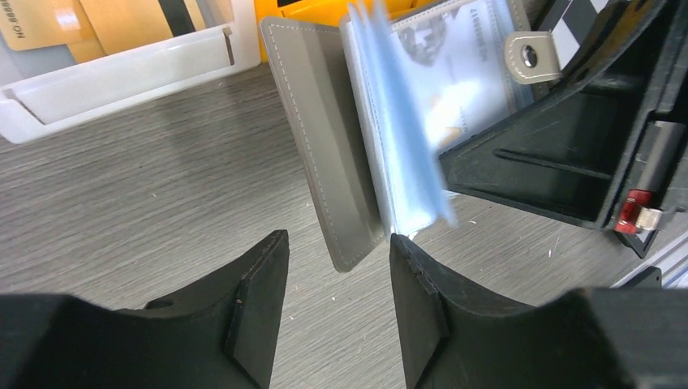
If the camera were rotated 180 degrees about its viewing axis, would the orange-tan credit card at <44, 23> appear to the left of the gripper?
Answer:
no
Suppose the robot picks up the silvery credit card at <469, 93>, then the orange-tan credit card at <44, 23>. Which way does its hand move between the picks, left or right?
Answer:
left
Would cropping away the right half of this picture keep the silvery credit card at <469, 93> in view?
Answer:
no
